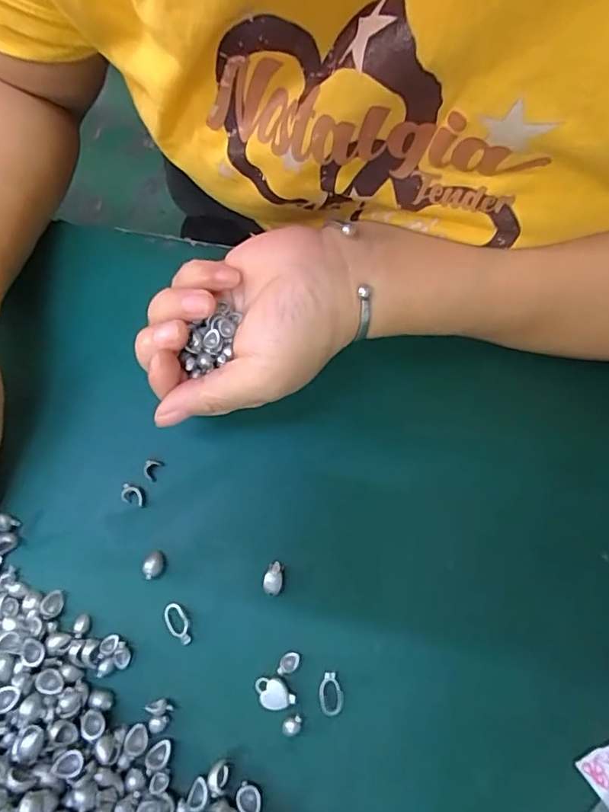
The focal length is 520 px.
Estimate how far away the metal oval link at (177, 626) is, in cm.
25.0
